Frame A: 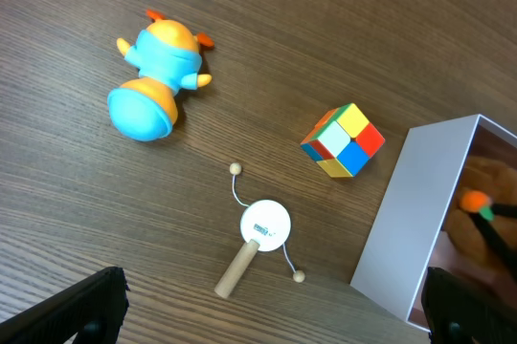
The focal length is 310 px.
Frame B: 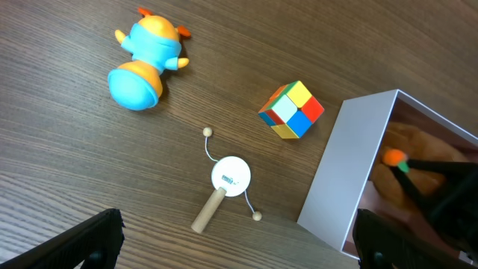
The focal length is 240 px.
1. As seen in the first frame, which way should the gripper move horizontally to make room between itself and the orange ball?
Left.
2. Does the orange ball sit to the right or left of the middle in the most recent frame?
Right.
